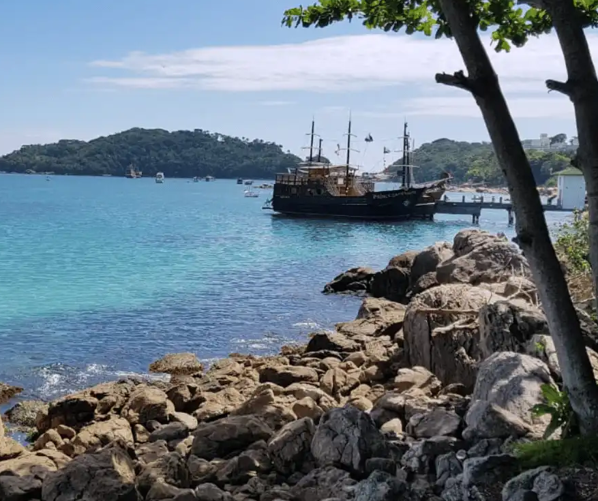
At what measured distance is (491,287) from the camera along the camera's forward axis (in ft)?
40.8

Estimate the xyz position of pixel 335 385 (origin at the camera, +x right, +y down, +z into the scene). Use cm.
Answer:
(53, 193, 1084)

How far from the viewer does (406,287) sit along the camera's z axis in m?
23.8

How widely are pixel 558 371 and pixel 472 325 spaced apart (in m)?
2.98

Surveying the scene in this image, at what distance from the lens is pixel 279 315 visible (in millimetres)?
21719

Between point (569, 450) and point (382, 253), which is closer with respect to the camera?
point (569, 450)

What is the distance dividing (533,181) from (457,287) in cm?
651

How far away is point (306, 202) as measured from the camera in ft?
240

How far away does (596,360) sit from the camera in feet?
24.4

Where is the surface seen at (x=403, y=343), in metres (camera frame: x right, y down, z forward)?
(1.71, 1.52, 12.46)

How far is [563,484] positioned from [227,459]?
3.38m

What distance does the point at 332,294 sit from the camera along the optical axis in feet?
85.9

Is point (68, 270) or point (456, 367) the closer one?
point (456, 367)

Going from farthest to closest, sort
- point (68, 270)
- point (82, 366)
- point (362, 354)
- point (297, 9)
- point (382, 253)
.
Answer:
point (382, 253)
point (68, 270)
point (82, 366)
point (362, 354)
point (297, 9)

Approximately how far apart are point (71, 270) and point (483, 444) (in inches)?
1178

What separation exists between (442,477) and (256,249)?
38741 millimetres

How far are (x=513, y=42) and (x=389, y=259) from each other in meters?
32.2

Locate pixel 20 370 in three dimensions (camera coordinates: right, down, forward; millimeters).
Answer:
(-5677, 2449, 15529)

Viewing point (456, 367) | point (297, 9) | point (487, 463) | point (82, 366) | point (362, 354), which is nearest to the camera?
point (487, 463)

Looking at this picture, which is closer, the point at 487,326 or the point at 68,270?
the point at 487,326

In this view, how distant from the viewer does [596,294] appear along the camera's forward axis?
5710 millimetres

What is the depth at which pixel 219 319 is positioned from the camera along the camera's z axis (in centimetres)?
2104

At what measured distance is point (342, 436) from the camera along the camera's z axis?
629 cm
